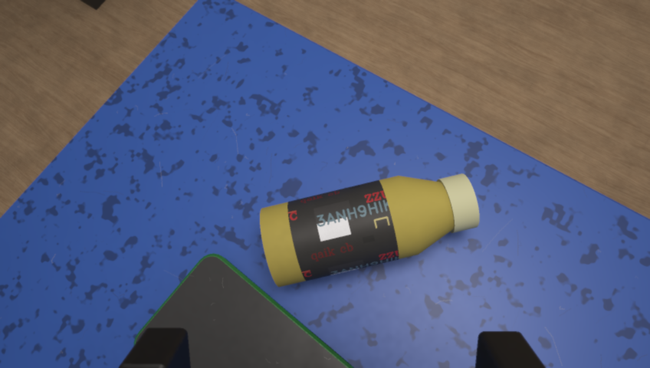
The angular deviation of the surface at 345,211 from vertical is 80°.
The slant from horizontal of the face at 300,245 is 21°.
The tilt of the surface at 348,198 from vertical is 60°.
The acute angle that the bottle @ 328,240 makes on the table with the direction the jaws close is 13°.
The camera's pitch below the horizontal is 70°.
